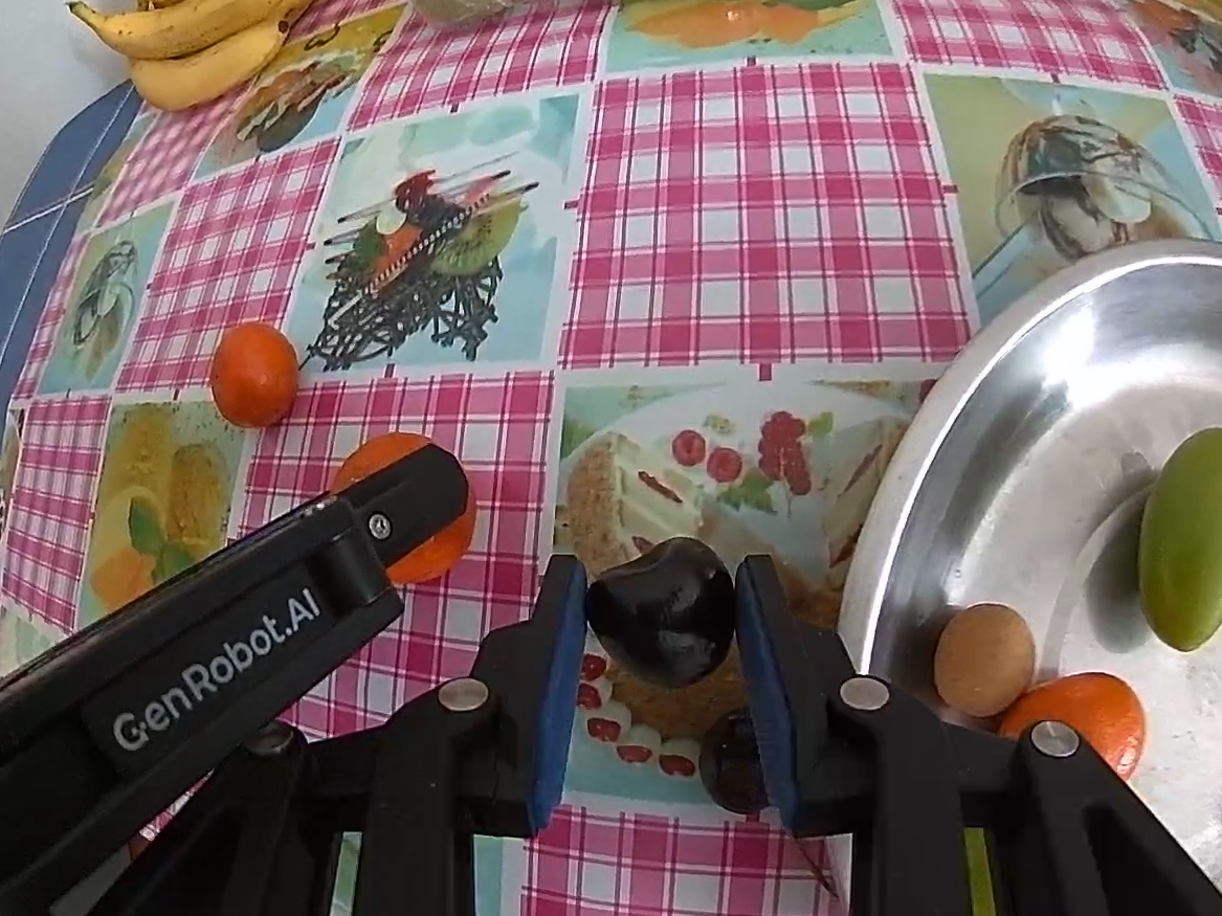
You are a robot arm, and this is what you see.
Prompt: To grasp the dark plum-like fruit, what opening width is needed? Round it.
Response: ~1 inch

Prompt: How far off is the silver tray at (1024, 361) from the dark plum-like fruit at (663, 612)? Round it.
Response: ~4 inches

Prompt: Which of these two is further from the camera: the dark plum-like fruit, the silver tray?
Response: the silver tray

